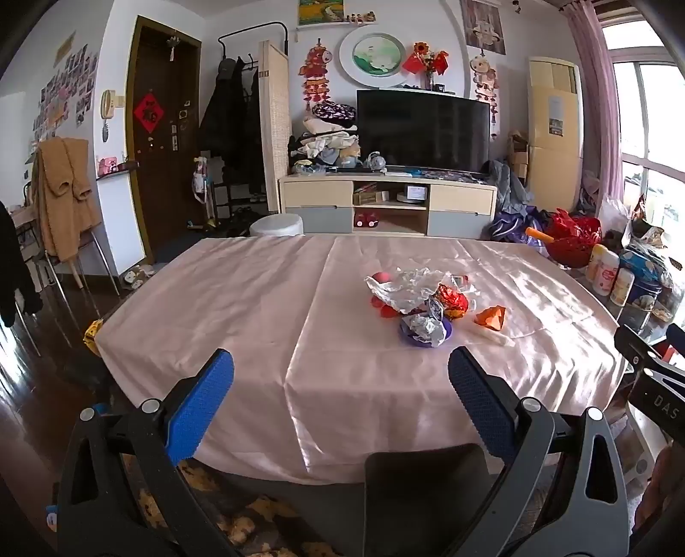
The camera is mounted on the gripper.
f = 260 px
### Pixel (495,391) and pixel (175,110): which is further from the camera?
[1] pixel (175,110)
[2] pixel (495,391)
[1] pixel (175,110)

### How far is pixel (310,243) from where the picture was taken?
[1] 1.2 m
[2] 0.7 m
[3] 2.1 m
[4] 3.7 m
[2] 0.7 m

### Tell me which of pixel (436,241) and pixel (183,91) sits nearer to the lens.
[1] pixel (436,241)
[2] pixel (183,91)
[1] pixel (436,241)

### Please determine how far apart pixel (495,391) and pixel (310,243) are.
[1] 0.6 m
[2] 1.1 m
[1] 0.6 m

